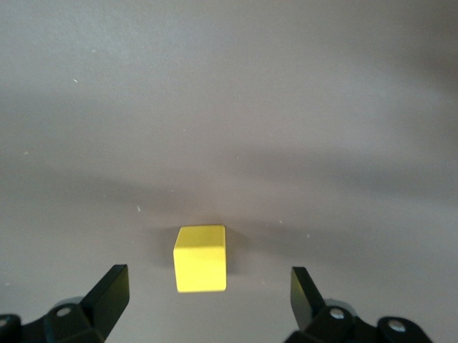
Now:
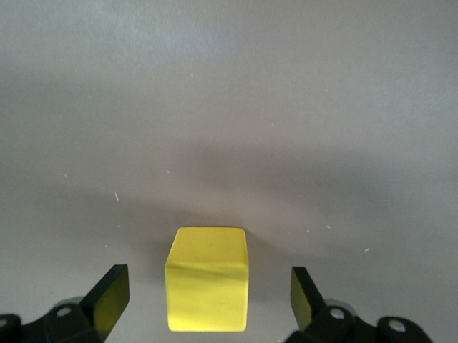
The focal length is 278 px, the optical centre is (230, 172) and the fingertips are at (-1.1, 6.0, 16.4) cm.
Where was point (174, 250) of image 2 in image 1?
[178, 241]
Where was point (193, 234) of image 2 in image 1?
[191, 231]
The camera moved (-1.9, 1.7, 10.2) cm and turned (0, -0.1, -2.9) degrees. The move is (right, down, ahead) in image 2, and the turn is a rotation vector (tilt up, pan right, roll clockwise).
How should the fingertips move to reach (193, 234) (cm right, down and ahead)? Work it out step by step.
In image 1: (191, 231)
Lens distortion: small
Corrected for the turn = (191, 231) rotated by (0, 0.1, 2.9) degrees = (189, 229)
Disparity in y = 229 - 234 = -5 px, too small to triangulate
Depth by eye ≈ 19.9 cm
Right of the camera = (x - centre x) × depth / focal length = (193 - 230) × 19.9 / 278 = -2.6 cm
Down from the camera = (y - centre y) × depth / focal length = (234 - 172) × 19.9 / 278 = 4.4 cm
Offset = (right, down, depth) - fingertips = (-2.6, 4.4, 19.9) - (-1.1, 6.0, 16.4) = (-1.5, -1.6, 3.5) cm
Between the fingers? no
